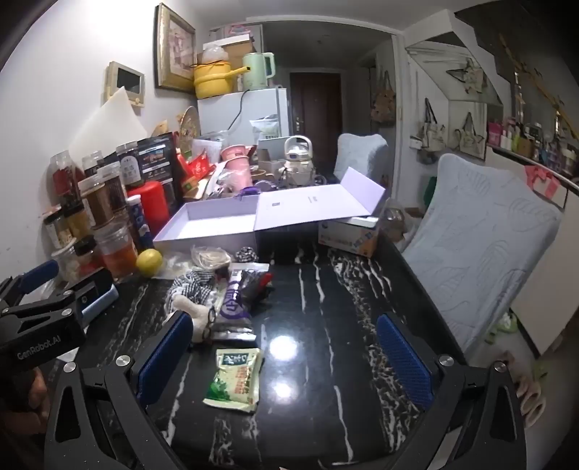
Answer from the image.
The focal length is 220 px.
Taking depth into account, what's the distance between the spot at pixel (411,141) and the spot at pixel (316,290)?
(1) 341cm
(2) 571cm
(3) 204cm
(3)
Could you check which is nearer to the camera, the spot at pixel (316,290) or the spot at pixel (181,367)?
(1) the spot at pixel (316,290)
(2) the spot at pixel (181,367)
(2)
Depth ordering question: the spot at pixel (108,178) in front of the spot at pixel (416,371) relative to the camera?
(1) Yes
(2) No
(2)
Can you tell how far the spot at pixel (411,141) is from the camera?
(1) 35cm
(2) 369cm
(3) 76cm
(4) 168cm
(4)
